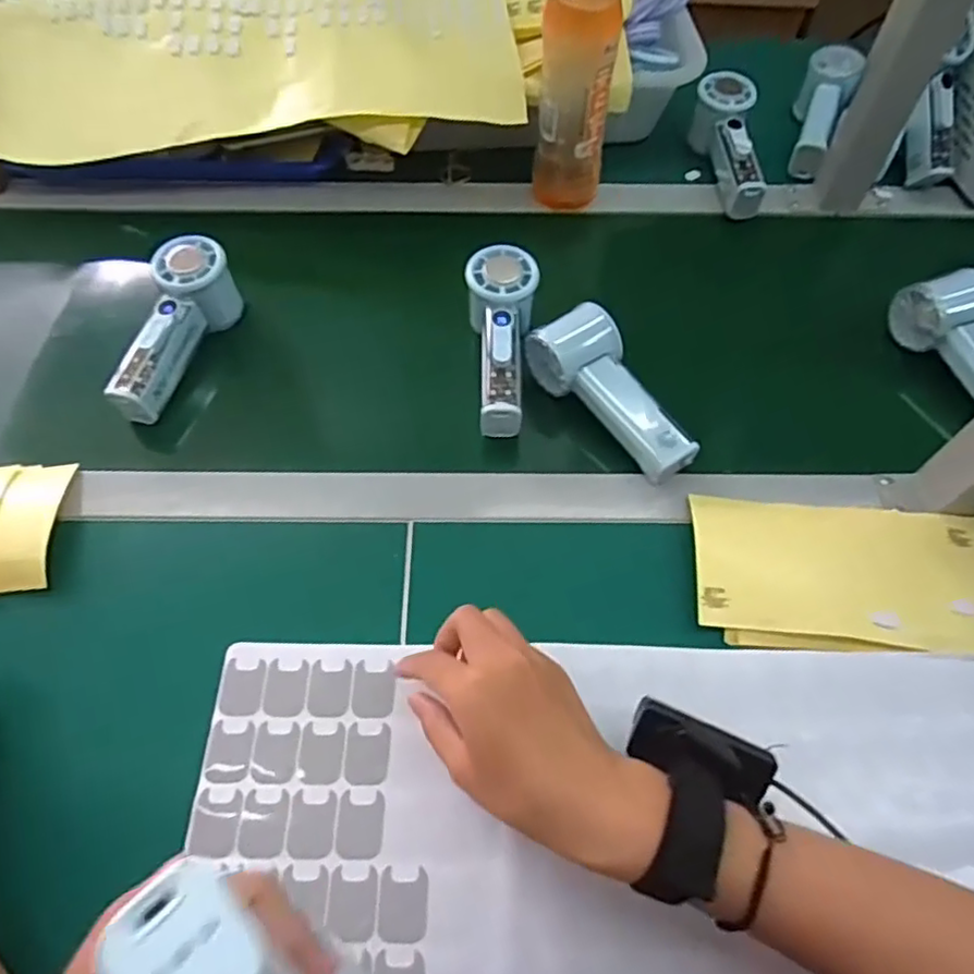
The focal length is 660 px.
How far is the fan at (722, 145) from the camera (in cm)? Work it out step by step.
Edges: (719, 70), (733, 220)
Real size ~ 15.0 cm
Apparent size = sqrt((733 - 719)**2 + (220 - 70)**2) = 151 px
Distance = focal length * real size / apparent size = 660 * 15.0 / 151 = 65.6 cm
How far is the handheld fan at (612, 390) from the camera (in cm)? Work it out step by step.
Edges: (553, 321), (663, 481)
Real size ~ 14.6 cm
Apparent size = sqrt((663 - 553)**2 + (481 - 321)**2) = 194 px
Distance = focal length * real size / apparent size = 660 * 14.6 / 194 = 49.7 cm
